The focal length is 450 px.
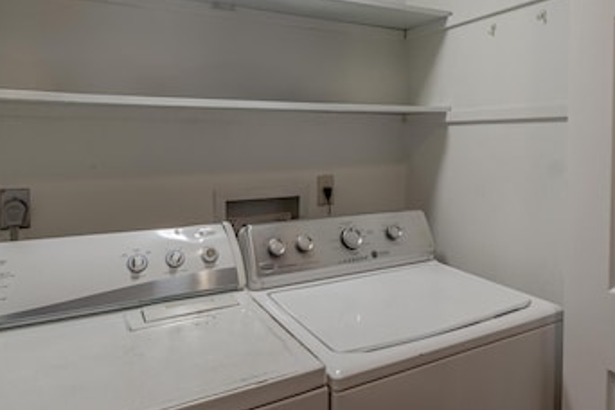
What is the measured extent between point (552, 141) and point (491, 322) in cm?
64

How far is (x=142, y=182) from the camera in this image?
170 centimetres

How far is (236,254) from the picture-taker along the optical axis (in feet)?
5.05

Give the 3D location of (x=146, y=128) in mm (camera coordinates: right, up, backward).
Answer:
(-570, 286, -1679)

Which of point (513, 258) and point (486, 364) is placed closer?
point (486, 364)

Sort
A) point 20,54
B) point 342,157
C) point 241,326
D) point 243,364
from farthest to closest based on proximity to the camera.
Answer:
1. point 342,157
2. point 20,54
3. point 241,326
4. point 243,364

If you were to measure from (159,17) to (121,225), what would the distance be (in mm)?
763

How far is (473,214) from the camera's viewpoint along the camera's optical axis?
1.79 metres

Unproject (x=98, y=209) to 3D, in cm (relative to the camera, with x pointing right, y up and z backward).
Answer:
(-71, 0, -165)

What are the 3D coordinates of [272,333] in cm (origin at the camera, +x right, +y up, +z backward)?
(-8, -31, -121)

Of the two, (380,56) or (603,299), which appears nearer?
(603,299)

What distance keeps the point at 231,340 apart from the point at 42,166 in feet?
2.97

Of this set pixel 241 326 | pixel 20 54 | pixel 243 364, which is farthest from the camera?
pixel 20 54

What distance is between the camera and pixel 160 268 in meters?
1.43

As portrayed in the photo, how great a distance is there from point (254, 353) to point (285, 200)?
3.03ft

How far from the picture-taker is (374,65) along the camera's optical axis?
2.06 metres

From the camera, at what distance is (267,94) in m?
1.86

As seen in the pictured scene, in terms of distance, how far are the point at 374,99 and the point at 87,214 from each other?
1.26 m

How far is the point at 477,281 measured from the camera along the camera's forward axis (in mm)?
1571

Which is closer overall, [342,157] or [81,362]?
[81,362]

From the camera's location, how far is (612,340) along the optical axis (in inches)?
44.1

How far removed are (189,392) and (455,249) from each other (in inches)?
50.9

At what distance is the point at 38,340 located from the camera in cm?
122
